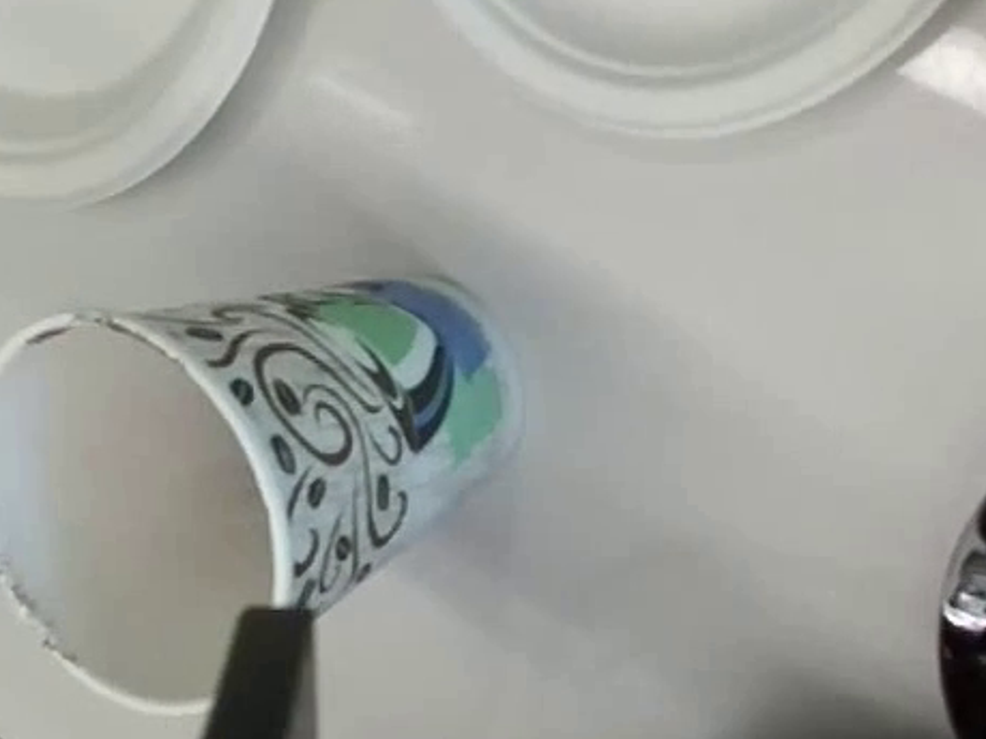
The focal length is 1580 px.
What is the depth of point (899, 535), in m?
0.350
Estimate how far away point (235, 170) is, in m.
0.423
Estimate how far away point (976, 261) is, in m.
0.322
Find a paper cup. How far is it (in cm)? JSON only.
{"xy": [331, 432], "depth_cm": 32.1}
